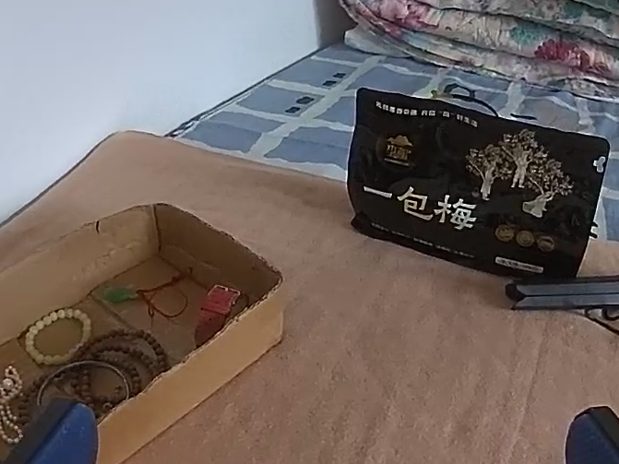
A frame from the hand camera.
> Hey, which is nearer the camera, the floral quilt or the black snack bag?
The black snack bag
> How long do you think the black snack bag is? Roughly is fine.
24cm
